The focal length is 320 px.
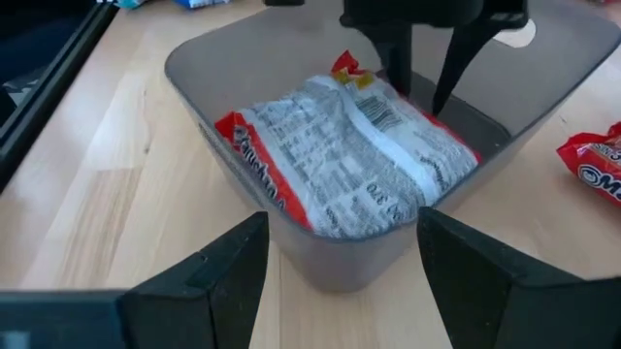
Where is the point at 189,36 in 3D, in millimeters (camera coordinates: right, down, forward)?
(-123, -141, 317)

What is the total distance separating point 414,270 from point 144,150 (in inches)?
7.73

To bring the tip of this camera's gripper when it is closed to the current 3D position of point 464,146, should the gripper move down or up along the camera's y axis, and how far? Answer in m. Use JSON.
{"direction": "up", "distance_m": 0.035}

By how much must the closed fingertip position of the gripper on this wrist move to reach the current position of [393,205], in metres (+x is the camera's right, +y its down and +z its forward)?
(0.028, -0.005, 0.042)

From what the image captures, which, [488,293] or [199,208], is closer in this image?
[488,293]

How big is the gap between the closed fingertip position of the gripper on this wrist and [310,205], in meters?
0.046

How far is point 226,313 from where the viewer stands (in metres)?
0.069

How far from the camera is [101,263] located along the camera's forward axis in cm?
17.3

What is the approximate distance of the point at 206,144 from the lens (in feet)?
0.743

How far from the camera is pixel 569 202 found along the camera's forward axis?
0.188 metres

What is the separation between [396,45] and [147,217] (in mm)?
181

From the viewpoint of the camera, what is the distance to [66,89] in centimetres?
28.0

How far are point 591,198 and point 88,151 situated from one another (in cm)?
33.4

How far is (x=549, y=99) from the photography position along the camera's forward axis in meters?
0.201

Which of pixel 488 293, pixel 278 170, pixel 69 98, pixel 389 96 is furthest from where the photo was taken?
pixel 69 98

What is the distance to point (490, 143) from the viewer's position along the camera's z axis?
8.61 inches

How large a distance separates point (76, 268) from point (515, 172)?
0.880ft

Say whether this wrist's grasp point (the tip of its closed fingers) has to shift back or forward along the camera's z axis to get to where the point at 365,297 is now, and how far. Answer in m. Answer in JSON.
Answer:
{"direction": "forward", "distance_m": 0.049}

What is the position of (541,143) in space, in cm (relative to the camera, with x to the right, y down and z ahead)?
(15.9, -2.2, 21.7)

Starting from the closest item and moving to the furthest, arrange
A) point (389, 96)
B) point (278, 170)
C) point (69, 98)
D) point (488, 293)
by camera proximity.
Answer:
point (488, 293)
point (278, 170)
point (389, 96)
point (69, 98)

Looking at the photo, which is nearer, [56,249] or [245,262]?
[245,262]

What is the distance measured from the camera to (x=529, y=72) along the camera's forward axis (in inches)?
8.08

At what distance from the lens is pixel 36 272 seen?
171 mm

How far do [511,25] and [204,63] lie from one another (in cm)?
16.2

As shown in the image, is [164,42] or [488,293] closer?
[488,293]

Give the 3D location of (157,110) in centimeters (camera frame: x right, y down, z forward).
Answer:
(-12.3, -5.3, 25.2)

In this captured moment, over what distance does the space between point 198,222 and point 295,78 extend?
0.384 ft
